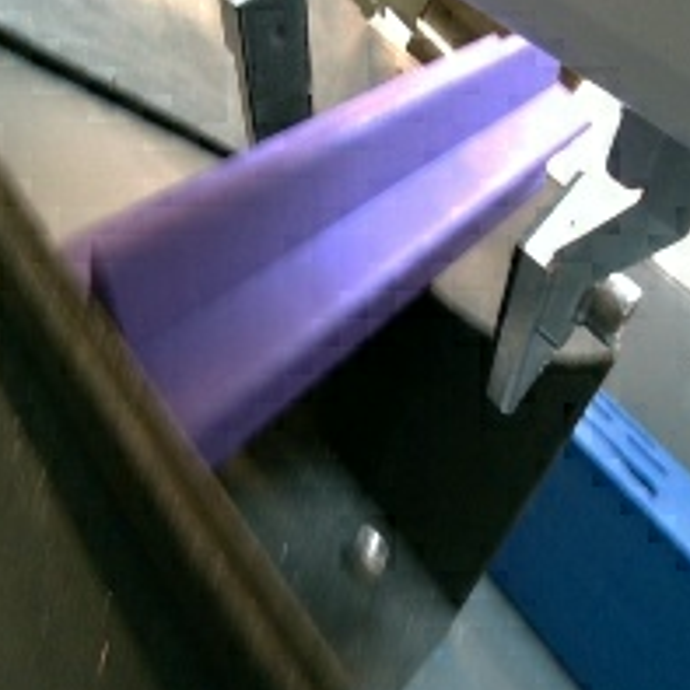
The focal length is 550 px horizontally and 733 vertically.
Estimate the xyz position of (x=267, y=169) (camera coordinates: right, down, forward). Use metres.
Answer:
(-0.015, -0.025, 0.105)

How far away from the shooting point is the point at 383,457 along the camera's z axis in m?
0.164

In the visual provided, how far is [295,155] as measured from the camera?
0.359 ft

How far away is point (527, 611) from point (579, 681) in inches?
0.90

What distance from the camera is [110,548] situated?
0.346 ft

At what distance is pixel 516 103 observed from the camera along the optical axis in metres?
0.160

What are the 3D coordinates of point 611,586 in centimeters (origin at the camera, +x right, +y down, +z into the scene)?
(8.7, 5.9, 17.5)

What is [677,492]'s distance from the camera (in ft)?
0.812

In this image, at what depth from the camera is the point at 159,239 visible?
0.091m

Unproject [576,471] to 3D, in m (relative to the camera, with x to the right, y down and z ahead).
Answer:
(0.078, 0.032, 0.182)

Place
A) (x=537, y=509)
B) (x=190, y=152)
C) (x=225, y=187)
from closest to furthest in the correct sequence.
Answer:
1. (x=225, y=187)
2. (x=537, y=509)
3. (x=190, y=152)

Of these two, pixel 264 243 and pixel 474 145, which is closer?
pixel 264 243

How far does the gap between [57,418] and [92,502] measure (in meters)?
0.019

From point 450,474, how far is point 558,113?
0.296ft

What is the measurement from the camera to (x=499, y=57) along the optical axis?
150 millimetres

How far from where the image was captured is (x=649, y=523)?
17.0cm

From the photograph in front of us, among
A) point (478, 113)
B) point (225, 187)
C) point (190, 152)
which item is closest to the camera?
point (225, 187)

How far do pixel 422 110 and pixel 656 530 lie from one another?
12.4cm

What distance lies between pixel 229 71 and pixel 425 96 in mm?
319

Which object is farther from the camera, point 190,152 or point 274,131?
point 190,152

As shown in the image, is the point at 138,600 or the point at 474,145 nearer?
the point at 138,600

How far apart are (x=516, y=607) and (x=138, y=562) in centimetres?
13.7

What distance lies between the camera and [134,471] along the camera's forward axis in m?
0.074
